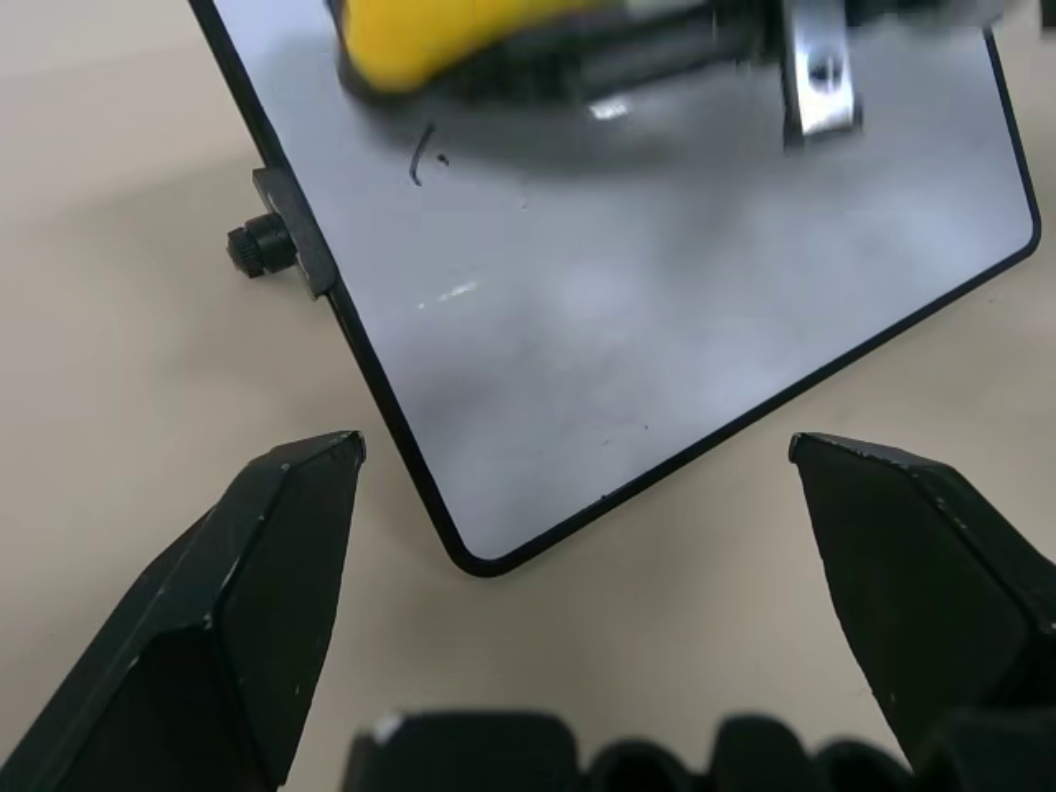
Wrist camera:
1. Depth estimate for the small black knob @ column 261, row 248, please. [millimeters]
approximately 150 millimeters
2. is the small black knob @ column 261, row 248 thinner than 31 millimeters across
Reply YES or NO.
YES
